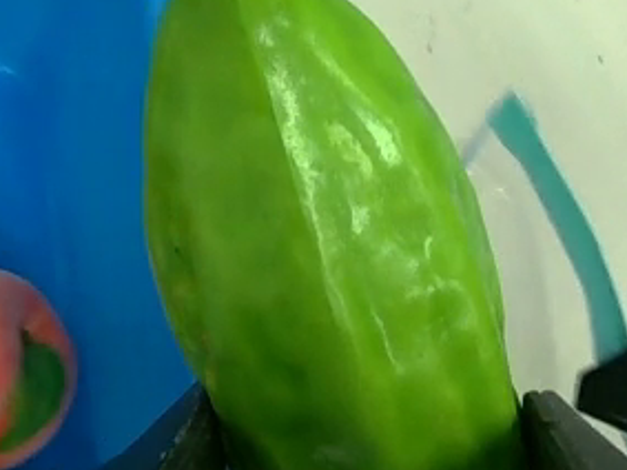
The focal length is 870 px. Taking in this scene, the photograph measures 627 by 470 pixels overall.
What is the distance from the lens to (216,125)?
0.338 feet

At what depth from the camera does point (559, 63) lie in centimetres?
53.0

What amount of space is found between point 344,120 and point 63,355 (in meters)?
0.24

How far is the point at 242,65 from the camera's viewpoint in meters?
0.10

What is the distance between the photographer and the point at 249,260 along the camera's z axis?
0.348 feet

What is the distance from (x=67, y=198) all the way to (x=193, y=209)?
0.29m

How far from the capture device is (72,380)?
322 millimetres

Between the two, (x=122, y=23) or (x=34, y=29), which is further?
(x=34, y=29)

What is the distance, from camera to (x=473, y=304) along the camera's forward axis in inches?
4.47

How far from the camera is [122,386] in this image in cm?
33.1

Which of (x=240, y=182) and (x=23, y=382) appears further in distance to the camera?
(x=23, y=382)

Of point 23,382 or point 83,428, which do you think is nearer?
point 23,382

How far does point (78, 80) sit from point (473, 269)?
28.4 centimetres

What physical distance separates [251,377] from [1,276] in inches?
8.91

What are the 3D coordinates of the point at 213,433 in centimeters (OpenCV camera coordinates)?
(-1.4, 2.9, 12.6)

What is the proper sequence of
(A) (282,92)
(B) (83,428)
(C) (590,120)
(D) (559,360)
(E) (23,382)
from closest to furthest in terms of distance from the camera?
(A) (282,92), (E) (23,382), (B) (83,428), (D) (559,360), (C) (590,120)

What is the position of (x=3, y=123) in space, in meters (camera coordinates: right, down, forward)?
(-0.133, -0.047, 0.392)

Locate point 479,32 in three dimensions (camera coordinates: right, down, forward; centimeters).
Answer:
(9.9, -11.9, 51.3)

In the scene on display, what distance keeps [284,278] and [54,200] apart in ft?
0.99

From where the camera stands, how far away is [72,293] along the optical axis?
373 millimetres

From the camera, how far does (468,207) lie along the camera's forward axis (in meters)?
0.12

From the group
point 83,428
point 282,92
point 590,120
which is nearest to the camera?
point 282,92

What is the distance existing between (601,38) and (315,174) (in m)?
0.50
